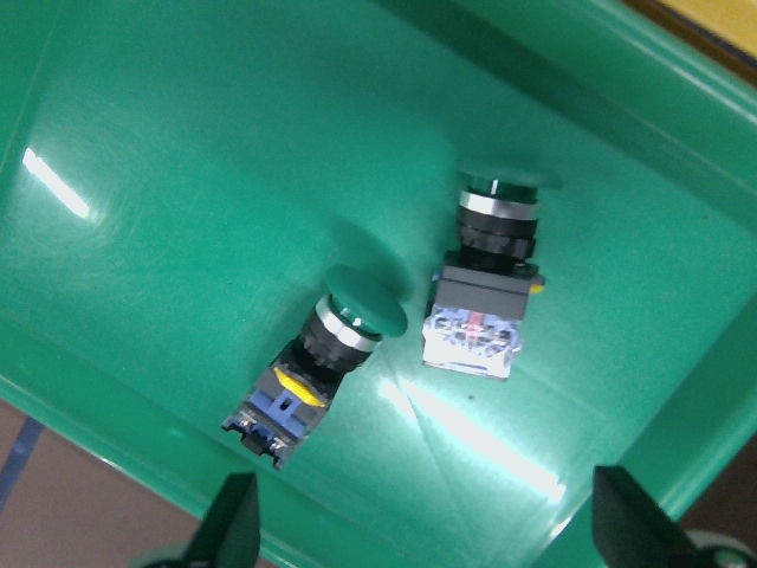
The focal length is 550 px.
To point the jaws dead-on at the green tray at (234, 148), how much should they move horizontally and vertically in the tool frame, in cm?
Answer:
left 7.2, up 10.5
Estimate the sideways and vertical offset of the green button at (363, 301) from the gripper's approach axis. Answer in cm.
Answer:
left 1.8, up 4.6
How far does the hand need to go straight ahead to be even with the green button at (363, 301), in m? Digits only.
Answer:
0.049
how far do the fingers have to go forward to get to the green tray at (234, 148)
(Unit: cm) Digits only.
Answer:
7.6
